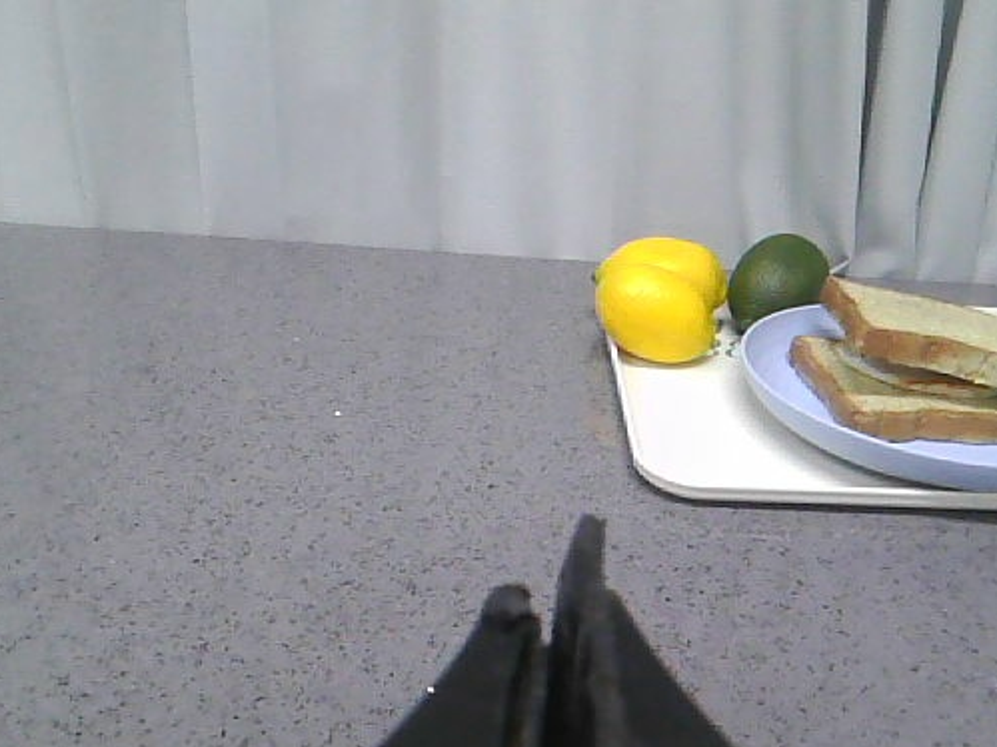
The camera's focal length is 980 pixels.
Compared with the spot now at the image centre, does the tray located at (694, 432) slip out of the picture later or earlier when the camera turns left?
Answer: earlier
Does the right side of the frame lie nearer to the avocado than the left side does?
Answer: yes
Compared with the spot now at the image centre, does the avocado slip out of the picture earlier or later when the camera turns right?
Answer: later
